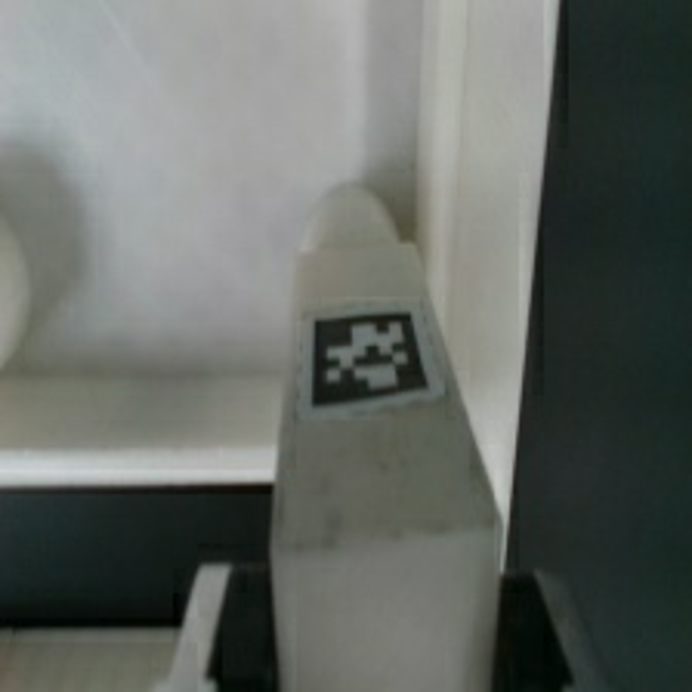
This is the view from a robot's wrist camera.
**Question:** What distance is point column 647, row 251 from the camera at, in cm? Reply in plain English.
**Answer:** Point column 647, row 251 lies at roughly 15.5 centimeters from the camera.

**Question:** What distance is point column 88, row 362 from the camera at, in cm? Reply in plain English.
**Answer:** Point column 88, row 362 lies at roughly 14.9 centimeters from the camera.

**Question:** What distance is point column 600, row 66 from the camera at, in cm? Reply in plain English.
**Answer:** Point column 600, row 66 lies at roughly 14.0 centimeters from the camera.

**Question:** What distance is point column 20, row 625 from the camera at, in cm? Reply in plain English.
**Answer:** Point column 20, row 625 lies at roughly 18.2 centimeters from the camera.

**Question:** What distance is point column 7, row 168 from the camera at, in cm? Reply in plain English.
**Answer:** Point column 7, row 168 lies at roughly 13.5 centimeters from the camera.

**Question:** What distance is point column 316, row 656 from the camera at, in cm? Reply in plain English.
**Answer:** Point column 316, row 656 lies at roughly 6.6 centimeters from the camera.

